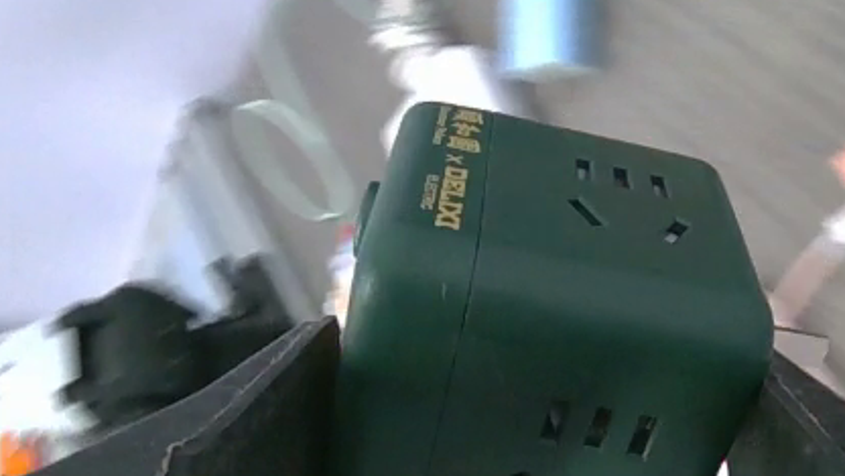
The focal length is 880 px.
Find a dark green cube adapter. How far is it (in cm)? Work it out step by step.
Position in the image: (561, 328)
Edges: (349, 311), (760, 382)
Apparent size = sqrt((760 - 349)^2 + (382 - 311)^2) = 417 px
Actual size ≈ 5.5 cm
Depth = focal length * actual size / apparent size = 880 * 5.5 / 417 = 11.6 cm
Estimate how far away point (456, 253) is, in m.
0.11
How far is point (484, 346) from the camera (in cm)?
11.5
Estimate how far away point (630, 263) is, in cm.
12.1
